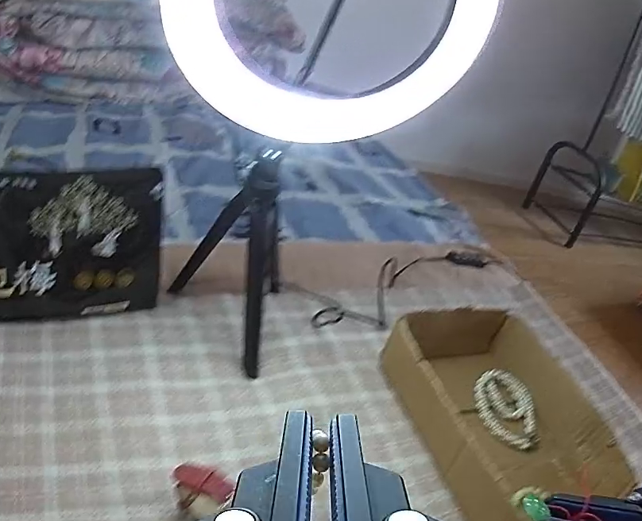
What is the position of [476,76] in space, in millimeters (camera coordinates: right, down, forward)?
(643, -777, 1879)

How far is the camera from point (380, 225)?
31.50 inches

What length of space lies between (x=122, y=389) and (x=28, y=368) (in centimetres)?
9.1

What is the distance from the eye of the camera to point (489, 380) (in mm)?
497

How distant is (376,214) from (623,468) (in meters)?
0.572

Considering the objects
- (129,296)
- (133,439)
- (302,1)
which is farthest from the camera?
(302,1)

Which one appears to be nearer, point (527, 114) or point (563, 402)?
point (563, 402)

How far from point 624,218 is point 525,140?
0.973 metres

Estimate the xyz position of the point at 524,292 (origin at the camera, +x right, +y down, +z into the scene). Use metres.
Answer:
(0.315, 0.045, 0.713)

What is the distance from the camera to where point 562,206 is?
2.265 m

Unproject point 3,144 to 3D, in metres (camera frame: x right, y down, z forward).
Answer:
(-0.563, -0.219, 0.727)

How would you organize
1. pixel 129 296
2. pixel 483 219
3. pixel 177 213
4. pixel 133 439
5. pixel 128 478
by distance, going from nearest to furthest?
pixel 128 478
pixel 133 439
pixel 129 296
pixel 177 213
pixel 483 219

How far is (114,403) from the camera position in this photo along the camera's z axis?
36.9 cm

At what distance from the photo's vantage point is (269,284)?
55.1 cm

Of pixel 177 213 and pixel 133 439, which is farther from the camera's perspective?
pixel 177 213

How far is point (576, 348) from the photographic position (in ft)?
2.015

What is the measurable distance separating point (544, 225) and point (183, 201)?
1.756 meters

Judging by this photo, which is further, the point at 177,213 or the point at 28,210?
the point at 177,213

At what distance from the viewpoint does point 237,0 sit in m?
0.949

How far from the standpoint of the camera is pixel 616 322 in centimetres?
147.3

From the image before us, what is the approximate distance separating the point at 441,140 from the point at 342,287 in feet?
5.245

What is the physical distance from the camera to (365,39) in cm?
163.1

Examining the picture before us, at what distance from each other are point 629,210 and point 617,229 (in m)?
0.359
